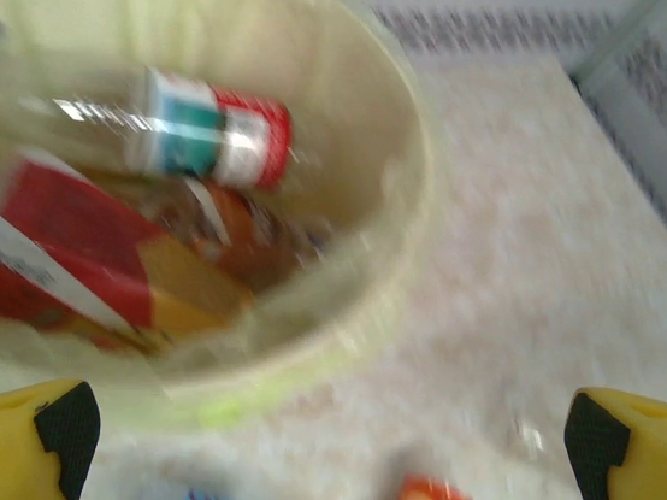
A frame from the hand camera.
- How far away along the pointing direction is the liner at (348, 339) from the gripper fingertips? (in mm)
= 82
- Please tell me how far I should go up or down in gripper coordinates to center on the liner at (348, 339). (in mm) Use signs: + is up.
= -48
